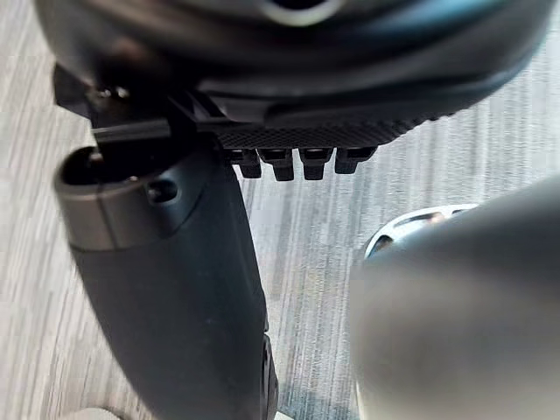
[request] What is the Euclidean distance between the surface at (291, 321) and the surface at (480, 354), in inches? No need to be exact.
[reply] 22in
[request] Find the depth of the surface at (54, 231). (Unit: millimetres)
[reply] 896mm
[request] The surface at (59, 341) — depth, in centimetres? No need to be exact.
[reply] 83cm
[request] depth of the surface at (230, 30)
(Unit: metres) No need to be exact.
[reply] 0.04m
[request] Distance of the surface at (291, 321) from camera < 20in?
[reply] no
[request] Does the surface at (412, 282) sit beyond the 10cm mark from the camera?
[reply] yes
